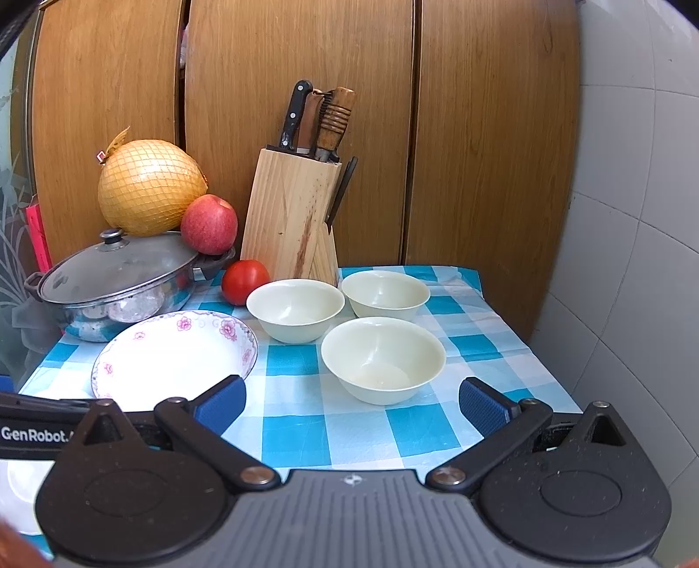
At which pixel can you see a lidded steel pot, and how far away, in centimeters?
(118,283), 30.3 centimeters

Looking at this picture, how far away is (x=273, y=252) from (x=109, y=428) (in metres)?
0.414

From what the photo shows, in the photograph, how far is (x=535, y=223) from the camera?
58.3cm

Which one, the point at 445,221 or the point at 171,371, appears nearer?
the point at 171,371

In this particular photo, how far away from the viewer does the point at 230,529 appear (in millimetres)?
41

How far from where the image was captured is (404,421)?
0.913ft

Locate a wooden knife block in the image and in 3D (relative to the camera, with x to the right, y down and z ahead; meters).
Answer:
(290, 217), at (-0.085, -0.119, 0.438)

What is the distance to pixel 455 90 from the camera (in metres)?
0.439

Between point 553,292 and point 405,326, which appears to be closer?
point 405,326

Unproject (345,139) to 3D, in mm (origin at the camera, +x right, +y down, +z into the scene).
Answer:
(-10, -260, 472)

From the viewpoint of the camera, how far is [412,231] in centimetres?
56.1

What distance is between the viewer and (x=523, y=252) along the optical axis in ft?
2.011

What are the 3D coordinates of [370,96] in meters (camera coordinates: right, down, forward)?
(0.029, -0.328, 0.441)

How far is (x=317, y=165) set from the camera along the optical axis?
1.320 feet

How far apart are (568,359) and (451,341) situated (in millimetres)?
418

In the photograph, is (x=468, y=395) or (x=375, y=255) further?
(x=375, y=255)

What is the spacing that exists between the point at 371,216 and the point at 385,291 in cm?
15.9

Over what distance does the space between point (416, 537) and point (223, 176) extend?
1.764ft

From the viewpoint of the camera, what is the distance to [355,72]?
1.368ft
